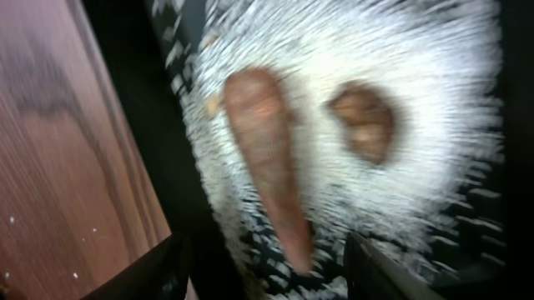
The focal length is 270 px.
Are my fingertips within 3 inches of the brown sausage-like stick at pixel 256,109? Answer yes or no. Yes
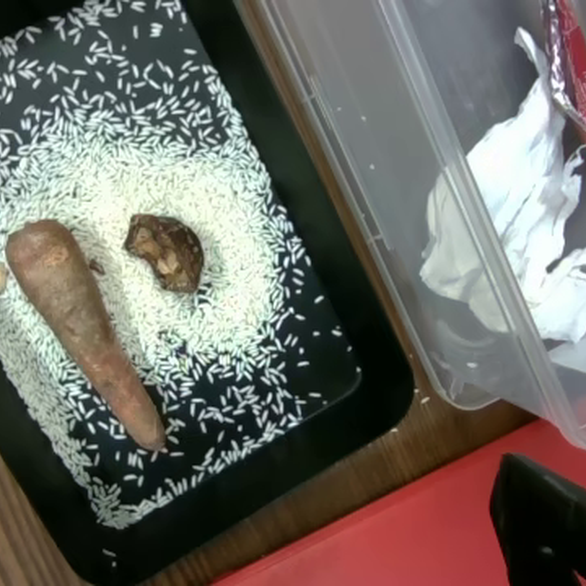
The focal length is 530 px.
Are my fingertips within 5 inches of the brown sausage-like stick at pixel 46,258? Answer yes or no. No
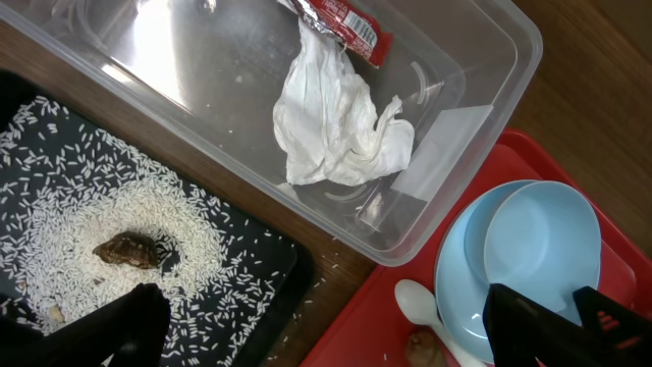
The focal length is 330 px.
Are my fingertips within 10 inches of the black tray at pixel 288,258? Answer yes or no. Yes
